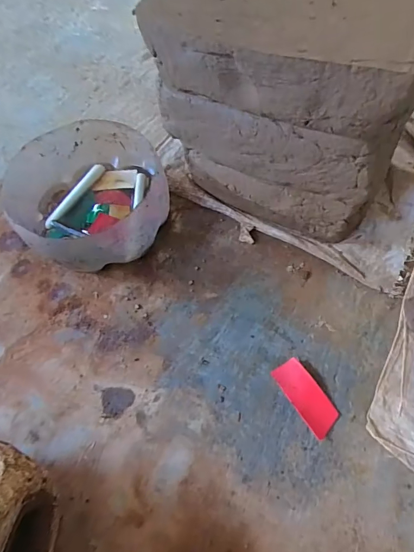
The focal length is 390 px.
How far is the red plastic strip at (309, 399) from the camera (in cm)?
54.5
